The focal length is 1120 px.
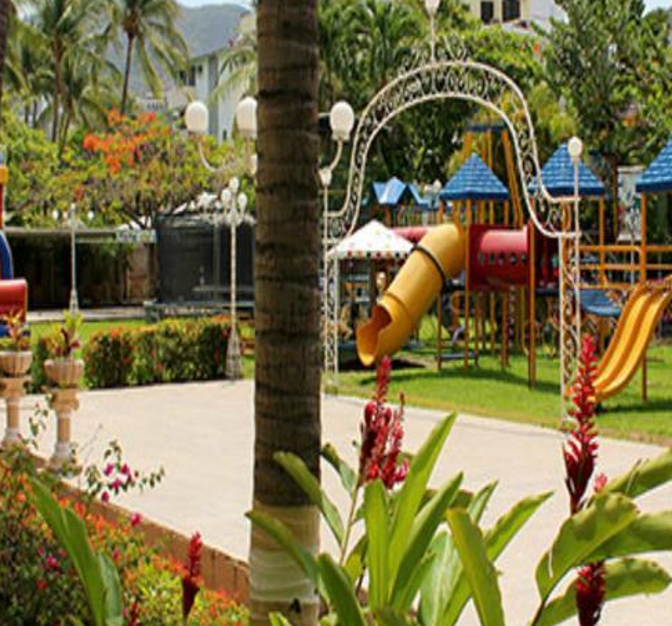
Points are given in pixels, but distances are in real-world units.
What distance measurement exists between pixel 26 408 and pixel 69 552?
1171cm

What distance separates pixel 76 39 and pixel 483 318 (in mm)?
30411

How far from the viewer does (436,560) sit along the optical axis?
2523 millimetres

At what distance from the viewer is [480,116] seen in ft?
87.6

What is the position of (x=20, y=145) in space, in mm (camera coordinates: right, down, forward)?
(-10444, -5550, 38117)

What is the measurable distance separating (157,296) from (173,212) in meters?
11.6

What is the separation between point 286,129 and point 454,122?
3096 cm

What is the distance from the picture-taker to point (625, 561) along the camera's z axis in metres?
1.95

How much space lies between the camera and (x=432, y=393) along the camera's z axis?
1482 centimetres

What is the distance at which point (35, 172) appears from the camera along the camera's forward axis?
37.7 m

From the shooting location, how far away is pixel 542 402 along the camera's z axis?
44.0ft

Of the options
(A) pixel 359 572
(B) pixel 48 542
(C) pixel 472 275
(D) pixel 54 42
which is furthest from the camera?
(D) pixel 54 42

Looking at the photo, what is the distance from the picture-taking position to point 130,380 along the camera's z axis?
16751mm

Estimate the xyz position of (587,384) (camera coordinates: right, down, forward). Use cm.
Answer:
(43, 12, 188)

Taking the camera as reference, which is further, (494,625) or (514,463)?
(514,463)

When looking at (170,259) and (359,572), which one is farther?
(170,259)

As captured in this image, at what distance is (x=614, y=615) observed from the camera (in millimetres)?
5499

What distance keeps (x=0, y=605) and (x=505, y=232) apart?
13066 millimetres

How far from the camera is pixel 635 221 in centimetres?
2487

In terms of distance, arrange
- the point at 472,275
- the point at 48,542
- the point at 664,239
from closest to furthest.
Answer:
the point at 48,542 → the point at 472,275 → the point at 664,239

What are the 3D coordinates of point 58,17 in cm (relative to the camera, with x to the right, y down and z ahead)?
(-1098, -1175, 4546)

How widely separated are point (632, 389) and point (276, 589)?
12.3m

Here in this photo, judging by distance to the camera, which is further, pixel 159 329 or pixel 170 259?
pixel 170 259
